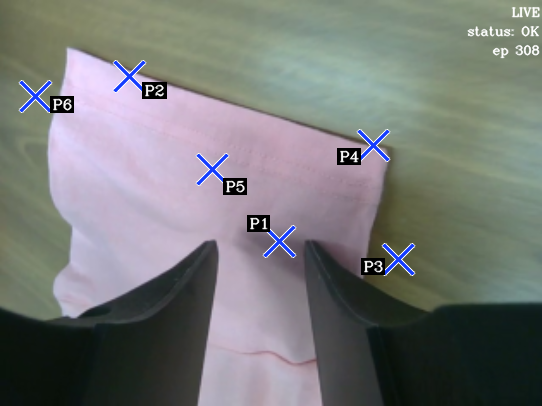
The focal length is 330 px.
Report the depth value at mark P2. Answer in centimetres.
17.1 cm
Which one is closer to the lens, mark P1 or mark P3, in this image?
mark P3
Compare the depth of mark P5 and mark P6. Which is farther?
mark P6
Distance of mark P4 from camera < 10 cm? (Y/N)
N
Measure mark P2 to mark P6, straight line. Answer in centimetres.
9.0 cm
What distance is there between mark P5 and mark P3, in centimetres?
9.3 cm
